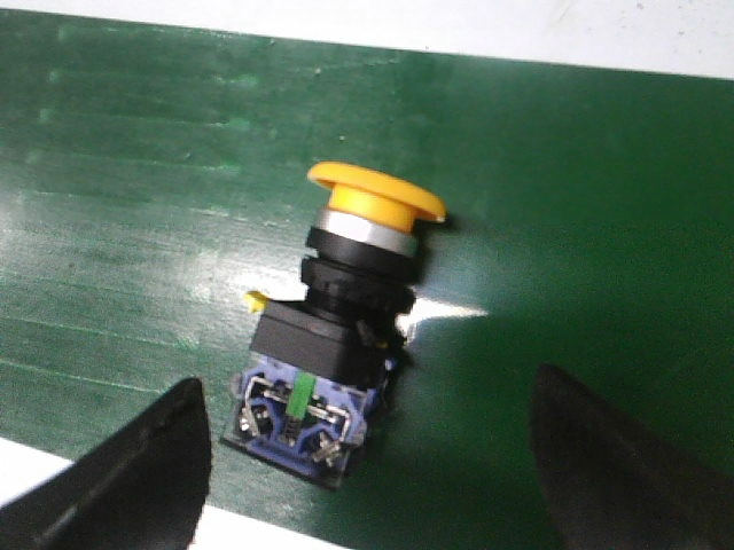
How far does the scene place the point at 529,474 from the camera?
0.502 ft

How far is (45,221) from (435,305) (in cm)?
13.6

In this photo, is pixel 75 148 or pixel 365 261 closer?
pixel 365 261

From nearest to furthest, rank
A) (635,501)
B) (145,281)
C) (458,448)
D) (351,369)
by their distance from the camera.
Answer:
(635,501) < (351,369) < (458,448) < (145,281)

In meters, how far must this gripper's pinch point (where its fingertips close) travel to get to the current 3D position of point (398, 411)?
0.048

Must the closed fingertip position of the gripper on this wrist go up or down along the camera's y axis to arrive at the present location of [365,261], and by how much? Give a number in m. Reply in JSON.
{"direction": "up", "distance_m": 0.032}

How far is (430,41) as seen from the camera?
0.818 feet

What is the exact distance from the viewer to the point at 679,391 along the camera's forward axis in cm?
14.9

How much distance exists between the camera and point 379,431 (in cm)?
16.3

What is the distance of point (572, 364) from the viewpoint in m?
0.155

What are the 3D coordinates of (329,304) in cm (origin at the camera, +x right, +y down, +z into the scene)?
(-0.8, 1.1, 14.1)

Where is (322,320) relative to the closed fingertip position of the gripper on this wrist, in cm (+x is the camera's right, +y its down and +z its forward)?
(-1.3, -1.8, 2.0)

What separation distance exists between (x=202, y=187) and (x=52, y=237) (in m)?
0.056

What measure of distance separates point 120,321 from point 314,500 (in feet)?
0.274

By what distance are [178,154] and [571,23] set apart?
17.0 centimetres

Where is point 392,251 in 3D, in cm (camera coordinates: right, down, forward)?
(0.8, -0.3, 14.5)

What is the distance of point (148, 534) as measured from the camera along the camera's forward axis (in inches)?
3.41

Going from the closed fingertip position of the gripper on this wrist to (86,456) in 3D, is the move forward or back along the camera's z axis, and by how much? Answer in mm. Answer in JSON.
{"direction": "back", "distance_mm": 32}

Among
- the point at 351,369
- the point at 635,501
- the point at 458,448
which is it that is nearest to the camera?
the point at 635,501

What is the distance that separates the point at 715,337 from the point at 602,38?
5.59 inches

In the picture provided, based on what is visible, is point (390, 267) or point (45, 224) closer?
point (390, 267)

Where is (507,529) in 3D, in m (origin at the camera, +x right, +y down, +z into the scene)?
(0.039, 0.072, 0.152)

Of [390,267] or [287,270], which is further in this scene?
[287,270]

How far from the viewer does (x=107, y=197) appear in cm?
19.1

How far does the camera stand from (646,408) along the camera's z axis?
0.150m

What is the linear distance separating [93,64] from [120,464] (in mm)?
164

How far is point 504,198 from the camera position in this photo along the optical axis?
16.4 cm
